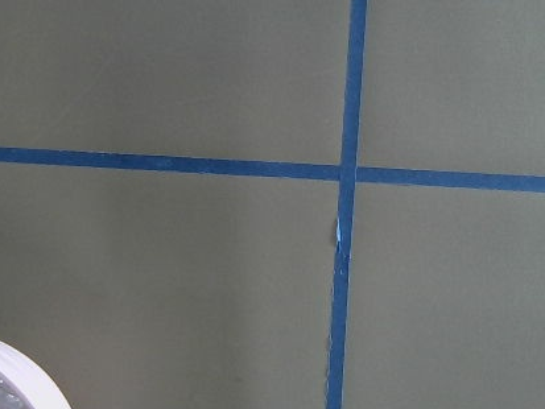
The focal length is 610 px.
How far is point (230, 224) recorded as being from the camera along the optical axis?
15.80 inches

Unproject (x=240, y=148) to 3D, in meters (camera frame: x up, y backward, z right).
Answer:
(0.037, -0.399, -0.021)

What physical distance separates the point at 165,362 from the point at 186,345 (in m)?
0.018

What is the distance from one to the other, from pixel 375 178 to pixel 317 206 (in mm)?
42

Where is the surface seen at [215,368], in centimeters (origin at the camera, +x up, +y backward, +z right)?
(-10.8, -40.5, -3.7)

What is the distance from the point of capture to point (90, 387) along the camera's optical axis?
40.9 cm

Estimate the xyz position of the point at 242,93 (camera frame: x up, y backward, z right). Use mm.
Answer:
(73, -398, -20)

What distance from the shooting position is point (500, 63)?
389mm

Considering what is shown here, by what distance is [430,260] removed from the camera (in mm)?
396

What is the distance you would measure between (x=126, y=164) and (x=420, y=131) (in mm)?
194

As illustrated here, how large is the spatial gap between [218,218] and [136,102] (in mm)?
94

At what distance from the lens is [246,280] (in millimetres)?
402

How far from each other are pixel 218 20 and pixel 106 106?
0.093 metres

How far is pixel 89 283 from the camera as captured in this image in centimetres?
40.7

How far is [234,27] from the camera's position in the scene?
1.303ft

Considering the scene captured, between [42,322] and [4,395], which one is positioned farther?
[42,322]

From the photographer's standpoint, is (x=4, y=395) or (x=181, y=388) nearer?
(x=4, y=395)

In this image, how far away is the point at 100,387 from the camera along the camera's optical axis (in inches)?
16.09

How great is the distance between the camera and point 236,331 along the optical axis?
0.403m

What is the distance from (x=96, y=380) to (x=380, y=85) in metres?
0.270
